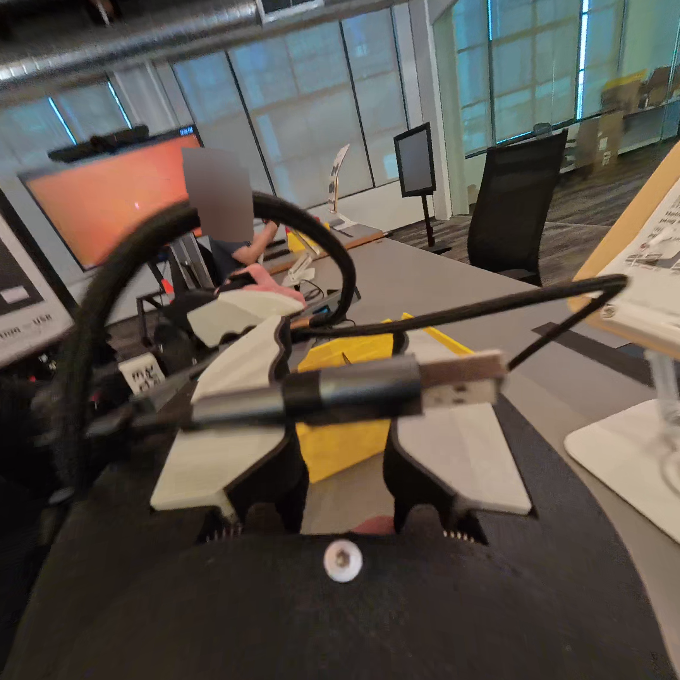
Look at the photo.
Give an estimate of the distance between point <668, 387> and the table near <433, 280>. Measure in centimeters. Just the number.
74.2
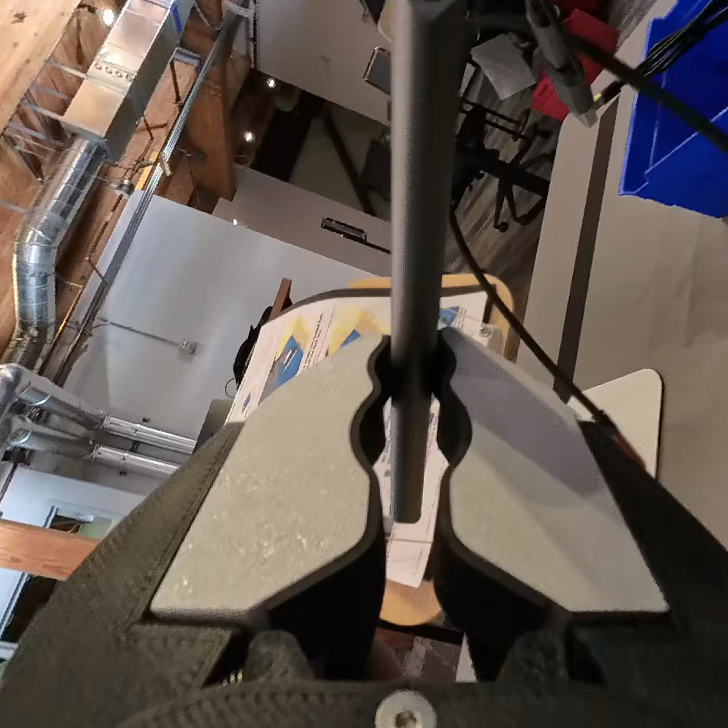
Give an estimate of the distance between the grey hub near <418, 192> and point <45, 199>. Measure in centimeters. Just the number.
385.5
